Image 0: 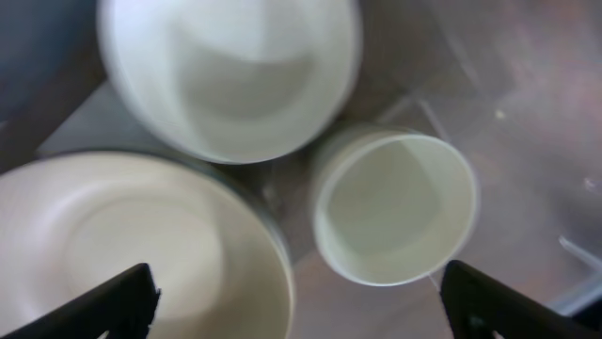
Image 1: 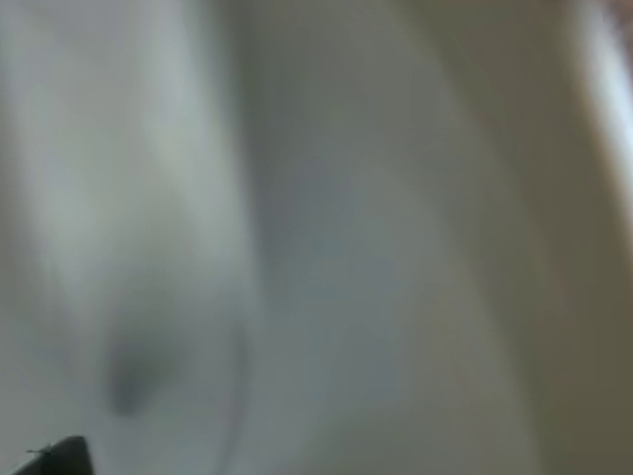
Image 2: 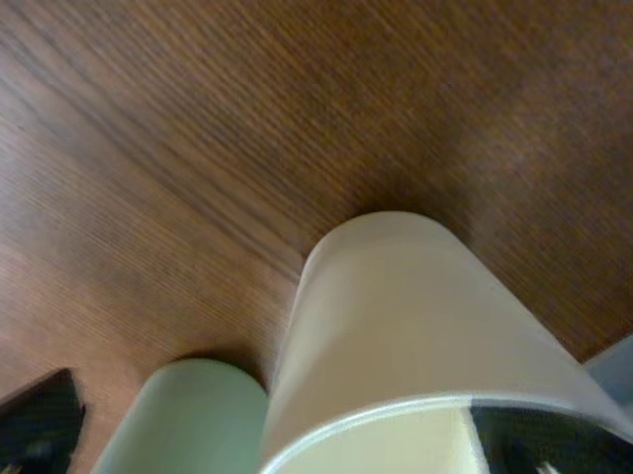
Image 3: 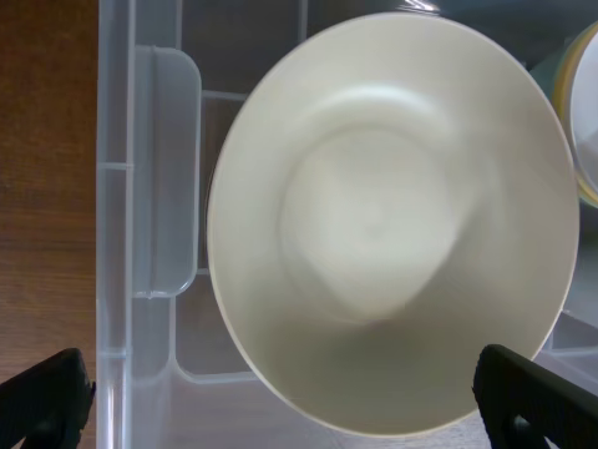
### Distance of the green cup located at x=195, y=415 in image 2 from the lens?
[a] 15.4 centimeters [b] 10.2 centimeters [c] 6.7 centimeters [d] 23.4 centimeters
[a] 15.4 centimeters

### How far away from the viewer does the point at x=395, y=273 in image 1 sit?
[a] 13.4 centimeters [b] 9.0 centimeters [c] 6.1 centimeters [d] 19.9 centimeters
[b] 9.0 centimeters

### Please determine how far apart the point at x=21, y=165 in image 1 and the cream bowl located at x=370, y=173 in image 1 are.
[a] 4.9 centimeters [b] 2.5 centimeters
[a] 4.9 centimeters

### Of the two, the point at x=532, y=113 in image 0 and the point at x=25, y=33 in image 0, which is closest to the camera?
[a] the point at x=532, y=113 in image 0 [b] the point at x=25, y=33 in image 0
[b] the point at x=25, y=33 in image 0

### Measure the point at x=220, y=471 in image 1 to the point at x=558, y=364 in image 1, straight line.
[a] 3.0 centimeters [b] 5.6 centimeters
[b] 5.6 centimeters

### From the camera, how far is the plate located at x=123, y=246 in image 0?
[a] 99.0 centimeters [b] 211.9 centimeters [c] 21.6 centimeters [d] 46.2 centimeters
[c] 21.6 centimeters

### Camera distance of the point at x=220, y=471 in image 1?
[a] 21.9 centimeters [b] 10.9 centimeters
[b] 10.9 centimeters

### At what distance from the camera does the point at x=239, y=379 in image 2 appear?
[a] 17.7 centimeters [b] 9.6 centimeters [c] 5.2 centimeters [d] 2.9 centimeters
[a] 17.7 centimeters

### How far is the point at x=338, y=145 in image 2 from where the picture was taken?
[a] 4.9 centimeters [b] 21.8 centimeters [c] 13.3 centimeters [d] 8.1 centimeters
[c] 13.3 centimeters

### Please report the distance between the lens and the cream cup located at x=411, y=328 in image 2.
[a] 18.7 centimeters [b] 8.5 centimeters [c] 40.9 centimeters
[b] 8.5 centimeters

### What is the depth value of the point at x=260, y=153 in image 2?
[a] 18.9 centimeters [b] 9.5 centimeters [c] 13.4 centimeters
[c] 13.4 centimeters

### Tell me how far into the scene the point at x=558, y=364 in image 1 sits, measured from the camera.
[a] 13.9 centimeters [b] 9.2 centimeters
[b] 9.2 centimeters

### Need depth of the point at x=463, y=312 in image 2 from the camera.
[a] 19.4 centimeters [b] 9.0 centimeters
[b] 9.0 centimeters

